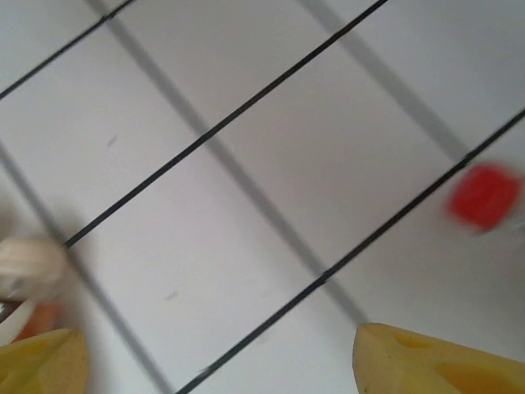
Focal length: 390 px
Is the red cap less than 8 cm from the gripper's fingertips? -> No.
